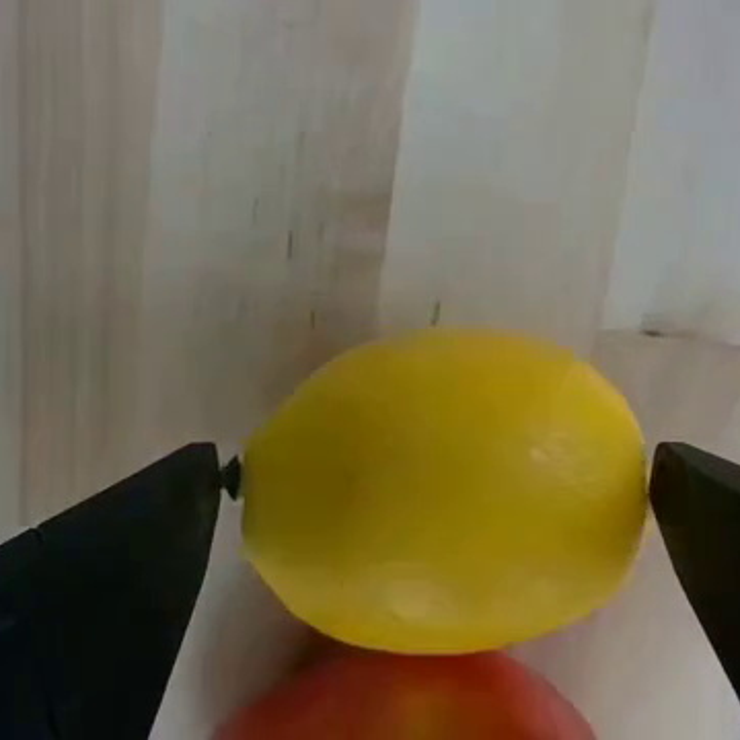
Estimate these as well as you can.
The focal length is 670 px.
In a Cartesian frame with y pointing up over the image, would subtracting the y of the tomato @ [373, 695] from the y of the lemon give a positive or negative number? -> Positive.
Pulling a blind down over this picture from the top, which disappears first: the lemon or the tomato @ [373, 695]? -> The lemon.
